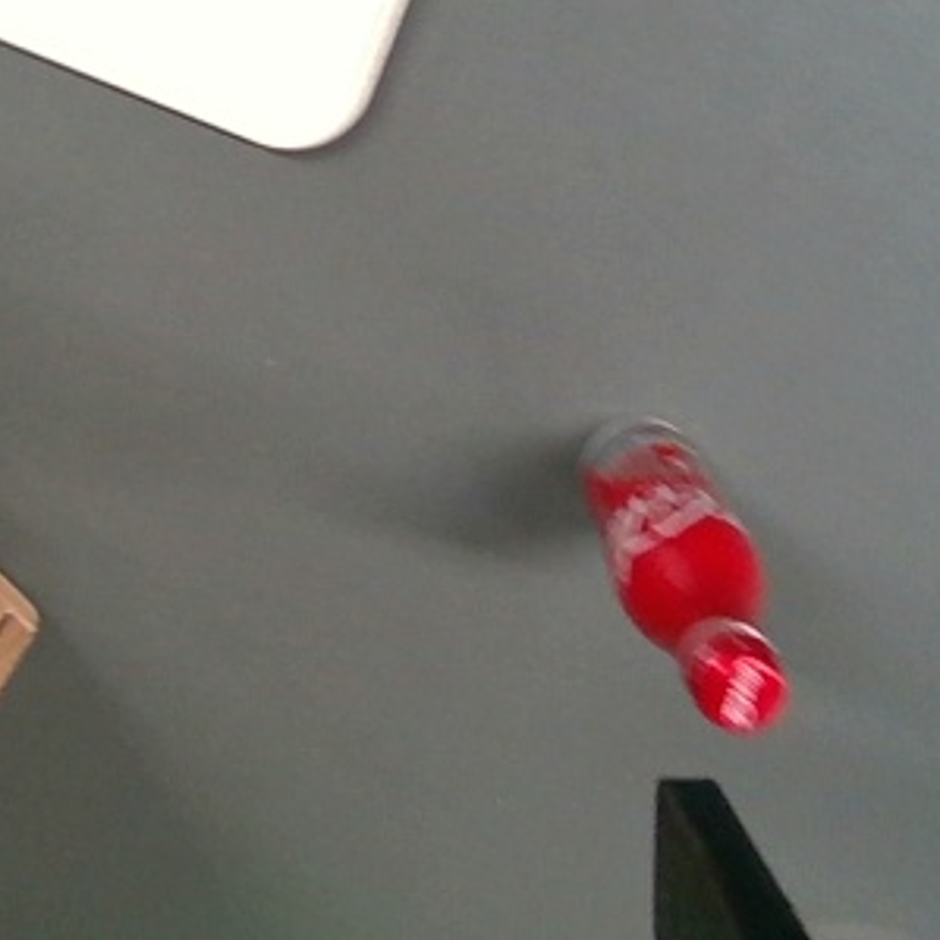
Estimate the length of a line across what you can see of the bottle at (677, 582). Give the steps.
True size: about 5.3 cm
Endpoints: (626, 615), (751, 536)
Size in the image = sqrt((751 - 626)^2 + (615 - 536)^2) = 148 px
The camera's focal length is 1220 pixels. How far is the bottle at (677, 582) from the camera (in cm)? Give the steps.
Depth = focal length * true size / size in the image = 1220 * 5.3 / 148 = 43.7 cm
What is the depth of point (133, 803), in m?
0.616
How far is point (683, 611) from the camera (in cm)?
40.8
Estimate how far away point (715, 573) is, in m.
0.414
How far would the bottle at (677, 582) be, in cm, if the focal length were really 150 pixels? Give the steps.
Depth = focal length * true size / size in the image = 150 * 5.3 / 148 = 5.4 cm
